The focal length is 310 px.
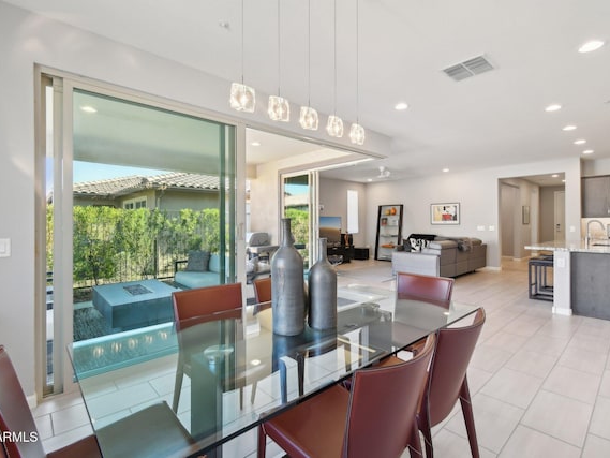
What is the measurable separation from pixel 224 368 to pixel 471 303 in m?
4.51

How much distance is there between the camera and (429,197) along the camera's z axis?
31.0 feet

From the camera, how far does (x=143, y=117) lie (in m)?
2.66

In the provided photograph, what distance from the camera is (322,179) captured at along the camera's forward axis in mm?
9519

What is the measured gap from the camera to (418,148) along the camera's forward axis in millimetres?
5883

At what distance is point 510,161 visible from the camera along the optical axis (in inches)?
285

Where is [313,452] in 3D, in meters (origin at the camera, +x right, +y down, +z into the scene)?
(0.03, 0.78, 1.09)

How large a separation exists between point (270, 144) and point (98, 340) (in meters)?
4.45

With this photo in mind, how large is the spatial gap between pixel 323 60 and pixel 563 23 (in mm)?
1743

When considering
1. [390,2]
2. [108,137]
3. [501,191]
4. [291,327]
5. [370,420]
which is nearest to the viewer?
[370,420]

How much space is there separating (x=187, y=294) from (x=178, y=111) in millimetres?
1739

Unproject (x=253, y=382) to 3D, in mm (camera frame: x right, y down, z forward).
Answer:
(-208, 616, 1246)

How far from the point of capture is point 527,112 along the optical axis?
398 cm

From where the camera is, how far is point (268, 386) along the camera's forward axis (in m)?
1.16

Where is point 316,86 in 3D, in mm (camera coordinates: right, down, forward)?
(120, -1468, 3194)

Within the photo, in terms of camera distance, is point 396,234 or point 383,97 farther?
point 396,234

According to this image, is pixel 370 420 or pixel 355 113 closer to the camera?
pixel 370 420

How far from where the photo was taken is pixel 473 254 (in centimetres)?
740

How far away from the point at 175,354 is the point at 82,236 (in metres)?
1.50

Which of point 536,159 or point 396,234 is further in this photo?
point 396,234

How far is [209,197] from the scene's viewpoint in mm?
3071

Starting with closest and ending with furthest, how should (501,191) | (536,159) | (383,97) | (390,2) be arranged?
1. (390,2)
2. (383,97)
3. (536,159)
4. (501,191)

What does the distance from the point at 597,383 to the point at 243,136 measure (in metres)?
3.73
